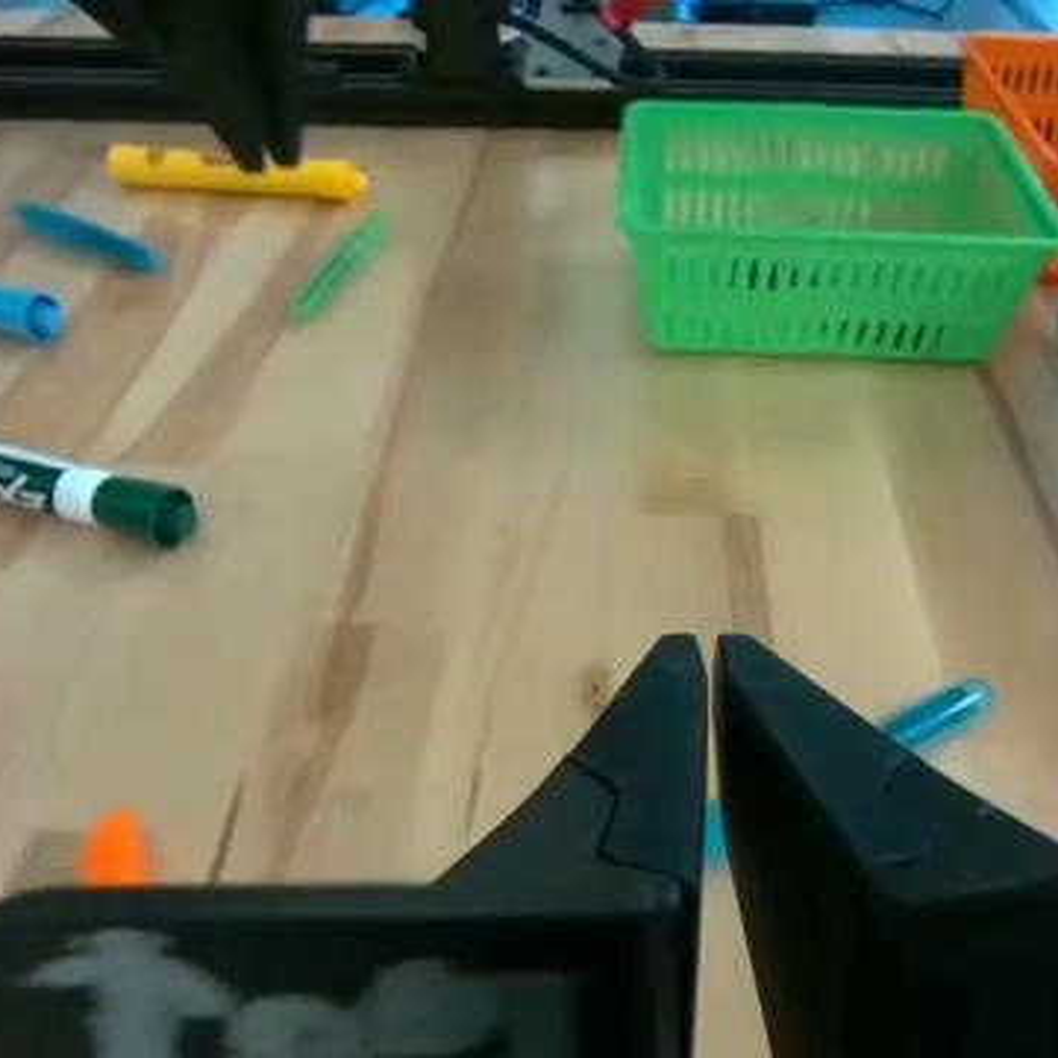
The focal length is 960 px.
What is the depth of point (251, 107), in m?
0.290
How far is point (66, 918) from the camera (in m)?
0.034
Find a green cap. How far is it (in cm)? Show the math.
Position in the image: (145, 509)
Edges: (91, 502), (195, 521)
Span in the image = sqrt((195 - 91)**2 + (521 - 502)**2) = 106 px
Physical span ~ 2.9 cm
Depth = focal length * physical span / span in the image = 960 * 2.9 / 106 = 26.3 cm
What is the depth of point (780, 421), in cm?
33.1
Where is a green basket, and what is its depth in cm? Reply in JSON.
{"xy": [818, 265], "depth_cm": 32.4}
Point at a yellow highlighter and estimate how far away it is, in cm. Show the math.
Position in the image: (145, 166)
Edges: (106, 164), (364, 181)
Span in the image = sqrt((364 - 106)**2 + (181 - 164)**2) = 259 px
Physical span ~ 12.7 cm
Depth = focal length * physical span / span in the image = 960 * 12.7 / 259 = 47.1 cm
